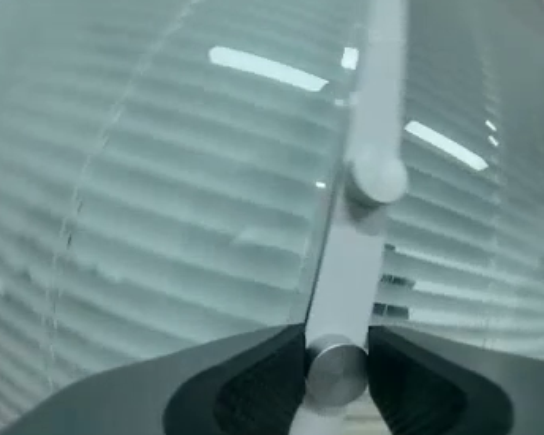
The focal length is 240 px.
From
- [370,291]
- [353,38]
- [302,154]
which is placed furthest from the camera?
[353,38]

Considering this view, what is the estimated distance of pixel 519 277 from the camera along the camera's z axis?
158 mm

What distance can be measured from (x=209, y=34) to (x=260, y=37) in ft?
0.140

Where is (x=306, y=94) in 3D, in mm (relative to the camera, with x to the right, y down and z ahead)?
(23, -95, 170)

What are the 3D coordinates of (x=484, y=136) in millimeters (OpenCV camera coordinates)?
(221, -87, 180)

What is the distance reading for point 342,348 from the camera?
93 mm

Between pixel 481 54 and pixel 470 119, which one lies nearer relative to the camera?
pixel 470 119

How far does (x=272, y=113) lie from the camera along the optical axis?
0.165 m

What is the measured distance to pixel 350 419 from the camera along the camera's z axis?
13.1cm

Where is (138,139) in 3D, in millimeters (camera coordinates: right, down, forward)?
(-92, -50, 154)

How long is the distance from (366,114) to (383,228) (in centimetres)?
7.0

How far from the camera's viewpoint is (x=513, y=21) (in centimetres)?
25.4

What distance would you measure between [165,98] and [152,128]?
25 millimetres

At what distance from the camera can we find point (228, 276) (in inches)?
5.74

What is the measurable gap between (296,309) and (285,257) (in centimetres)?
3.3

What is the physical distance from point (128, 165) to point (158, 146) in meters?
0.023

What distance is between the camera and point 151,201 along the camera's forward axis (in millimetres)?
149

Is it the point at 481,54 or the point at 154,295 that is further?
the point at 481,54

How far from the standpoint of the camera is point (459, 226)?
0.527 feet

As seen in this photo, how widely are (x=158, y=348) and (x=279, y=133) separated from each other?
15.9 centimetres

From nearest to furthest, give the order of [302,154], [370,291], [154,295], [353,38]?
1. [370,291]
2. [154,295]
3. [302,154]
4. [353,38]

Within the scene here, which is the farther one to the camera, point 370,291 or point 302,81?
point 302,81

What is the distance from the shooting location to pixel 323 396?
0.297 feet
